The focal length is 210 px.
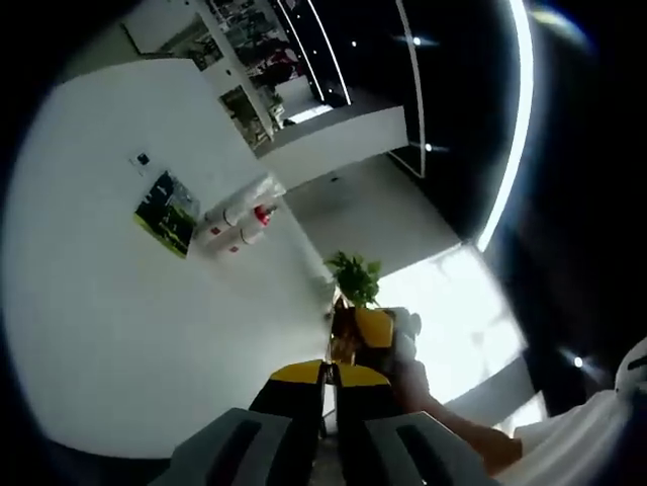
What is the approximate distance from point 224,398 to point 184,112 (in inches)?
27.10

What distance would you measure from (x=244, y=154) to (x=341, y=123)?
198.8 cm

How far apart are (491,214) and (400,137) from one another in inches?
66.85

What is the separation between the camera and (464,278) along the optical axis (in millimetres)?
2325

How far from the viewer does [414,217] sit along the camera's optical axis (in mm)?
2837

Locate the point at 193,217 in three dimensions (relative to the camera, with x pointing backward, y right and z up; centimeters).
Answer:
(-34.6, -26.6, 9.3)

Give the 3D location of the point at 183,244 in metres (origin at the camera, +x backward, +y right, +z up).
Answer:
(-0.297, -0.248, 0.035)

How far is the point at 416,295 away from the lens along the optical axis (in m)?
2.413

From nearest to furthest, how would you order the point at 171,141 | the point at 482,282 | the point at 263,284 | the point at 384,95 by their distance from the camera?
the point at 171,141 → the point at 263,284 → the point at 482,282 → the point at 384,95

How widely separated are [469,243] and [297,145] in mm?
2622

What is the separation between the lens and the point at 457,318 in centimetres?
215.4

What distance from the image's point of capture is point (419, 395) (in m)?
0.216

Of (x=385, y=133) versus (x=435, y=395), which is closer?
(x=435, y=395)

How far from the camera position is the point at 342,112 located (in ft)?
7.855

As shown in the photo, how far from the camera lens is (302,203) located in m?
3.388

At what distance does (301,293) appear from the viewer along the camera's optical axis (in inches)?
34.74

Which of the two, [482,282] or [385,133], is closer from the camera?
[482,282]

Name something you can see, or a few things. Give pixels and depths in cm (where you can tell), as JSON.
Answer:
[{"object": "potted plant", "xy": [354, 274], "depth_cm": 117.0}, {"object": "white table", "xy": [121, 335]}]
